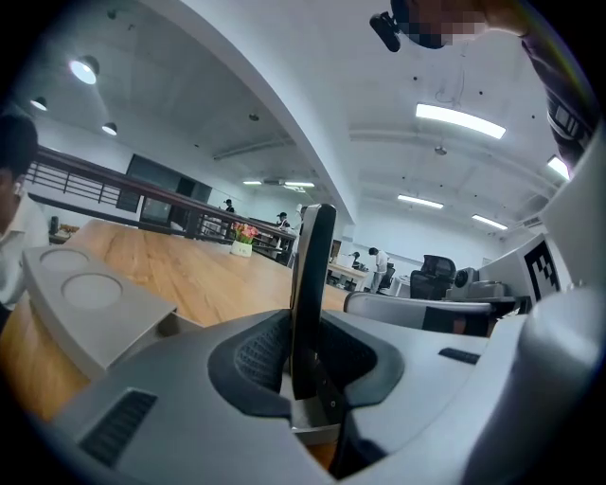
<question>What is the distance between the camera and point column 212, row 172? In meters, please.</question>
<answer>About 5.317m.</answer>
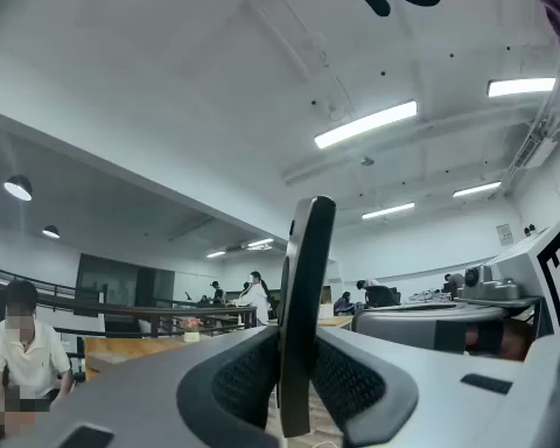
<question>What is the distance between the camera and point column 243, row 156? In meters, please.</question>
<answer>About 2.950m.</answer>
